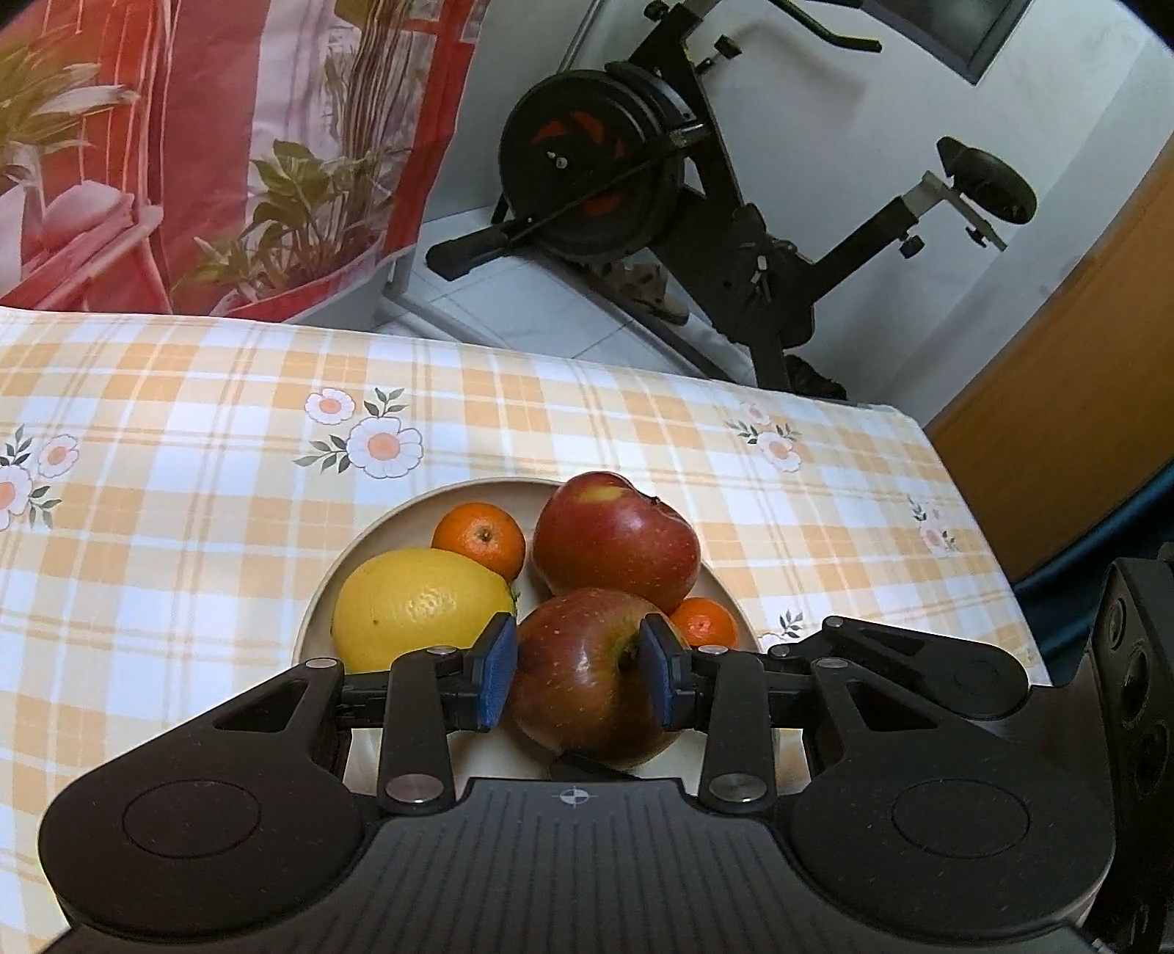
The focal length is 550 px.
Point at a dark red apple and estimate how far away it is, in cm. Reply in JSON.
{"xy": [605, 534], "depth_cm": 20.5}
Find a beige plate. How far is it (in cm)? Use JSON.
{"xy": [503, 753], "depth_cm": 19.3}
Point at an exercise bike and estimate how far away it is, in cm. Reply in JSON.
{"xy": [593, 153], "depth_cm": 102.2}
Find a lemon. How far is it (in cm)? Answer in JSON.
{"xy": [405, 601], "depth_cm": 16.2}
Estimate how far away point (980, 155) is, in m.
0.565
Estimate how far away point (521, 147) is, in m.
1.105
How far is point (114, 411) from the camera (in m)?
0.208
